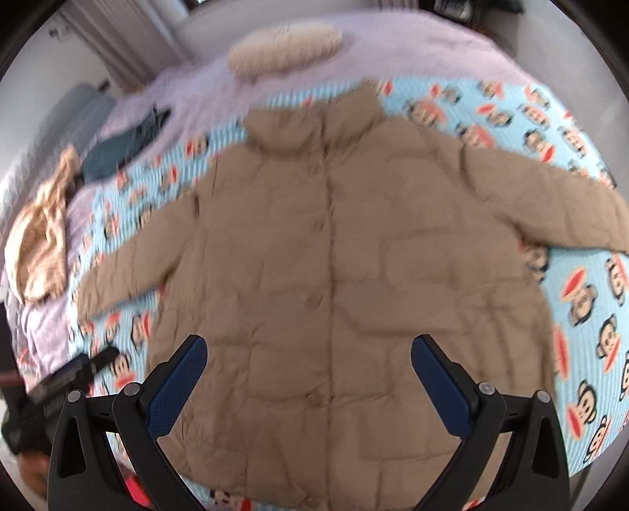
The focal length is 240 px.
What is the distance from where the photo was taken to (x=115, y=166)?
625mm

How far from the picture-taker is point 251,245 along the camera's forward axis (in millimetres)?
313

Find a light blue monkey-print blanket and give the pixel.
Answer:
(582,283)

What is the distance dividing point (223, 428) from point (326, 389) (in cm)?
14.3

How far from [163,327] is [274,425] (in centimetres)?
22.0

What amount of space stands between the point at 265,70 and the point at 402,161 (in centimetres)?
53.5

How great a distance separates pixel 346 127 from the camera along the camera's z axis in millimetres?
327

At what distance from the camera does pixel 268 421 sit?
22.2cm

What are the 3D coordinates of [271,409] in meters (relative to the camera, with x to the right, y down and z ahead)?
(-0.039, 0.153, 0.224)

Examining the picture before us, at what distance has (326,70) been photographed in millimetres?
476

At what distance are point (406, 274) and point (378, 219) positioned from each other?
0.077 m

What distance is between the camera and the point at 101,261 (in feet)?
1.456

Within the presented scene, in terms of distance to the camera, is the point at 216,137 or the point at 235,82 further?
the point at 235,82

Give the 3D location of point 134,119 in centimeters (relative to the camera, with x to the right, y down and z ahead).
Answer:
(-82.4, -70.5, 75.1)

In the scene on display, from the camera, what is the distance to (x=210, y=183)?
1.204ft

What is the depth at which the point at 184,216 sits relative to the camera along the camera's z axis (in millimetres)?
372

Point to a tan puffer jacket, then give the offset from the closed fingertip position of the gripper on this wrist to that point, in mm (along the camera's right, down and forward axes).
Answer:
(315, 275), offset (7, -27, 144)

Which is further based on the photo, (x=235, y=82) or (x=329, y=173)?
(x=235, y=82)

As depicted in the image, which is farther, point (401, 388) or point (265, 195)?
point (265, 195)
